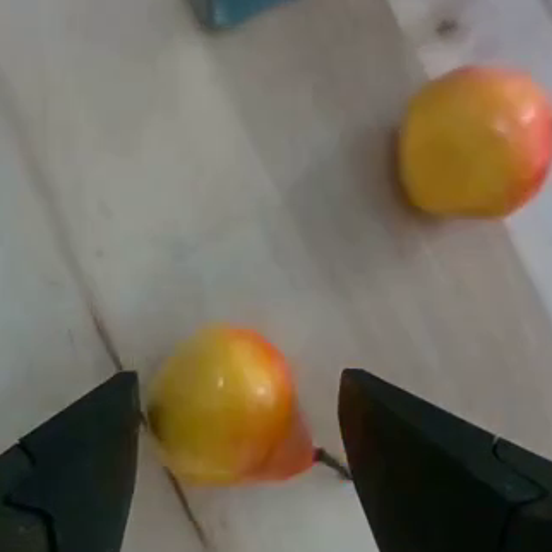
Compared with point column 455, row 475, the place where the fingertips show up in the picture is higher.
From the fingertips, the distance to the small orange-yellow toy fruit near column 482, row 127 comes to 0.066 meters.
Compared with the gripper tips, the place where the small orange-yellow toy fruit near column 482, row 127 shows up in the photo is higher.
